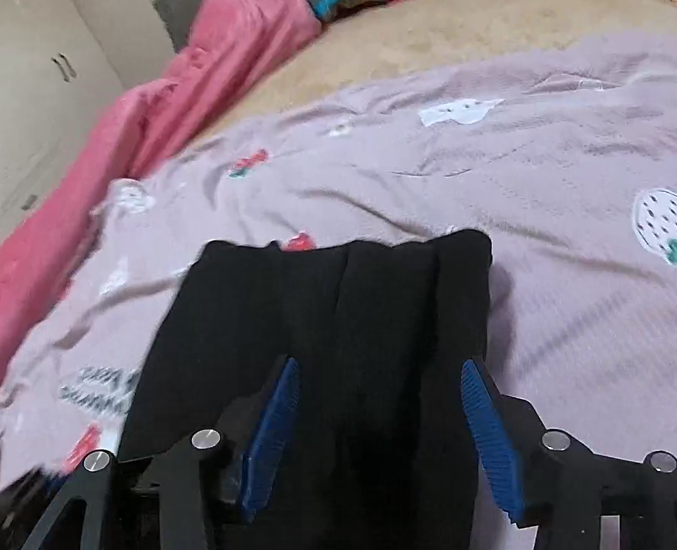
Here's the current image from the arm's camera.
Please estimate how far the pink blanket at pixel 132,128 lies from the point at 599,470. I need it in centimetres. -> 103 centimetres
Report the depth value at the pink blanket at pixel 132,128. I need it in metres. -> Its depth is about 0.81 metres.
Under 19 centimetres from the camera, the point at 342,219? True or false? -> False.
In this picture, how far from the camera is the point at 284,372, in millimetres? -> Depth: 109 millimetres.
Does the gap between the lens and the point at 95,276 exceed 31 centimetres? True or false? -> True.
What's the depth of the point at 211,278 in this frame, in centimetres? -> Roughly 27 centimetres.
